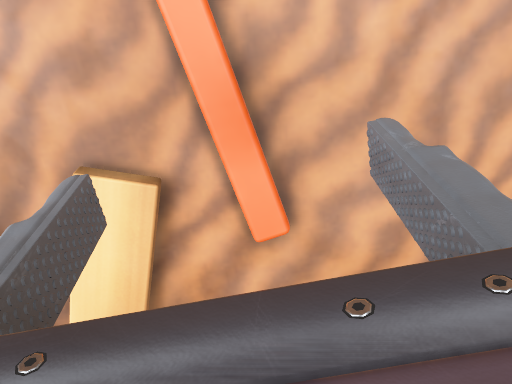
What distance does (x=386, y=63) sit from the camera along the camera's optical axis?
10.21 inches

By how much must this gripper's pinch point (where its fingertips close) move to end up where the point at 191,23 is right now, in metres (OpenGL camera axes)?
(-0.023, 0.079, -0.049)

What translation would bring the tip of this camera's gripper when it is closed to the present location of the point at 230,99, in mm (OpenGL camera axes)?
(-4, 43, -65)

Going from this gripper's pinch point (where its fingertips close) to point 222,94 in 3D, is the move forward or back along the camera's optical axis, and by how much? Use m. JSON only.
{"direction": "forward", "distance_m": 0.064}

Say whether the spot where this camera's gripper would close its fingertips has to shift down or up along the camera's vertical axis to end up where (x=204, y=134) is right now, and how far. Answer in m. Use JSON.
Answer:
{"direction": "up", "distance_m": 0.027}

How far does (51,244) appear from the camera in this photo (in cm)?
14.3

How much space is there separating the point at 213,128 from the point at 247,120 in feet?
0.064

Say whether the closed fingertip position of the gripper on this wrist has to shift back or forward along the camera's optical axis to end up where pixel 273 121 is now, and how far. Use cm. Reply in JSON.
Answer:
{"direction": "forward", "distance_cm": 8.5}

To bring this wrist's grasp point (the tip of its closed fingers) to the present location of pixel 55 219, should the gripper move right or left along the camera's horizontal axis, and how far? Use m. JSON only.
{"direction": "left", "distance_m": 0.055}

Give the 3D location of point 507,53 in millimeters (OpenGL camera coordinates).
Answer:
(142, 78, -259)

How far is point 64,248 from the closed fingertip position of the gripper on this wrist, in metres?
0.069

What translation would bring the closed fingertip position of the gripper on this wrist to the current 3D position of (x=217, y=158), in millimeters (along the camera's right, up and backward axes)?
(-14, 13, -93)

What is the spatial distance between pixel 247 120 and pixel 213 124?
0.019 meters

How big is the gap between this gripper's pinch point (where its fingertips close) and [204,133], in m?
0.093

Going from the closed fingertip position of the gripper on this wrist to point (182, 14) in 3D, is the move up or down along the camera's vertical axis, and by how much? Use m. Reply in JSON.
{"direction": "up", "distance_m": 0.083}

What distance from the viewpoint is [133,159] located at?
0.277m

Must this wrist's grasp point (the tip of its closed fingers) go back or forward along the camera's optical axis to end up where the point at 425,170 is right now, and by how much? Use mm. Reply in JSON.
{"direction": "back", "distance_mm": 55}

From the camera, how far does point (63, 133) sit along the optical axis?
0.269 m

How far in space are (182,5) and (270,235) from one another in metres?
0.140

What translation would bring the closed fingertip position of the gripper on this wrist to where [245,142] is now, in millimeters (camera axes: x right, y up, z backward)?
(4, 21, -75)
